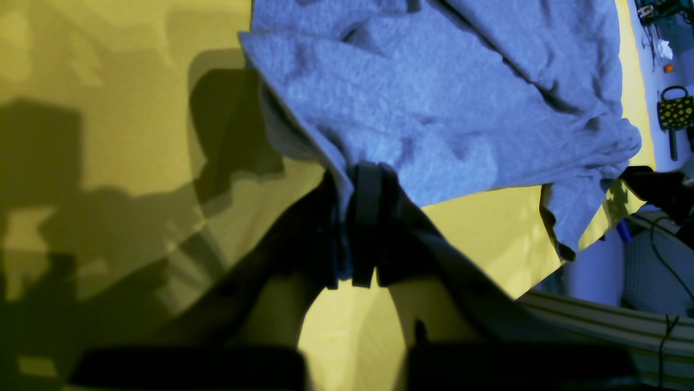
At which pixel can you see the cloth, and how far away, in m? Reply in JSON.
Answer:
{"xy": [461, 108], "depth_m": 0.246}

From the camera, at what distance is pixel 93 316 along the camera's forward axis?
123 mm

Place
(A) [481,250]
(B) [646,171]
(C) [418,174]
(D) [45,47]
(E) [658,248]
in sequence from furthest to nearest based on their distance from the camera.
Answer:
1. (E) [658,248]
2. (B) [646,171]
3. (A) [481,250]
4. (C) [418,174]
5. (D) [45,47]

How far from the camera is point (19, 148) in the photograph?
0.367 ft

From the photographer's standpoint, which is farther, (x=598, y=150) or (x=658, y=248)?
(x=658, y=248)

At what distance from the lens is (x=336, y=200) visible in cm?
10.1

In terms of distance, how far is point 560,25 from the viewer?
1.198 ft

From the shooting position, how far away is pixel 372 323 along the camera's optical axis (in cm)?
20.7

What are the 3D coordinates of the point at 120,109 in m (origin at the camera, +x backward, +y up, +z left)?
(-0.129, 0.039, 0.103)

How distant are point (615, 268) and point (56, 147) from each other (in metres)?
1.677

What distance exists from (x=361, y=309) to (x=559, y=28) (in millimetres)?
414

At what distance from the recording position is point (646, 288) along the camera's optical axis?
44.97 inches

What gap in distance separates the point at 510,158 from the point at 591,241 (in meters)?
0.306

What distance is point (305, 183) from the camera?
0.178 metres

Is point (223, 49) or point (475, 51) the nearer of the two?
point (223, 49)

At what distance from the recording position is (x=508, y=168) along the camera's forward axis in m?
0.272

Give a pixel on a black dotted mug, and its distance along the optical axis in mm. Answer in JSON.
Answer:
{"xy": [675, 111], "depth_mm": 791}

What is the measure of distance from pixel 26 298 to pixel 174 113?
0.308 feet

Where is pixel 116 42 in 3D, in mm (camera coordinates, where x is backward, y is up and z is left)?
(-128, 69, 105)
